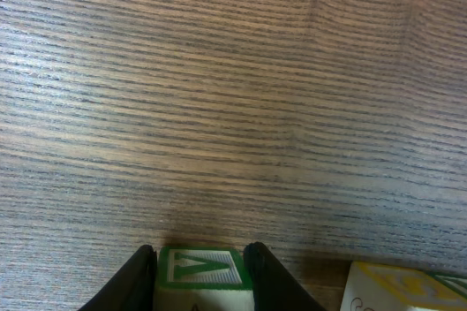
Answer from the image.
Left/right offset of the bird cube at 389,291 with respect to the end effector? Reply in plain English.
For the fingers to line up with the bird cube at 389,291, the hand should shift 63 mm right.
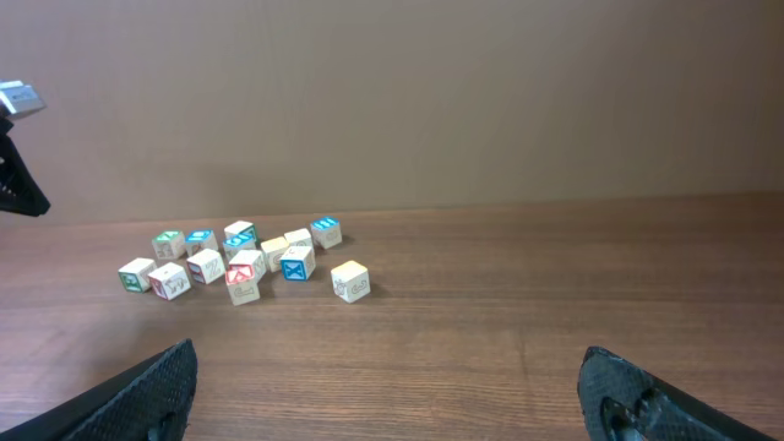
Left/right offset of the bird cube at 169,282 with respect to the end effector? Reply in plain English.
For the fingers to line up with the bird cube at 169,282, the hand should shift 253 mm left.
